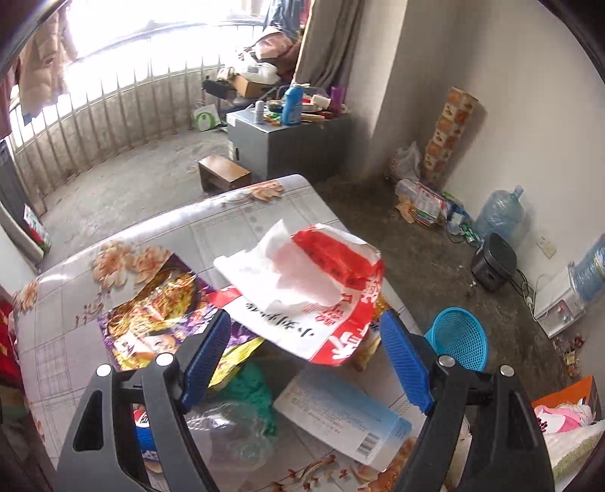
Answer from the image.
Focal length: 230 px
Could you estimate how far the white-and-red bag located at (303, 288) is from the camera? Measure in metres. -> Looks like 0.318 m.
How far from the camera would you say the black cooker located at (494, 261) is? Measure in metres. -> Looks like 0.863 m.
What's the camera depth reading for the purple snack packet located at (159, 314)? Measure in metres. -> 0.263 m, roughly.
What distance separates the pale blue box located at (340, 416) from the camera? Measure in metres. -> Depth: 0.201 m.
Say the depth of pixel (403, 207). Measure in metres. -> 1.250 m from the camera.
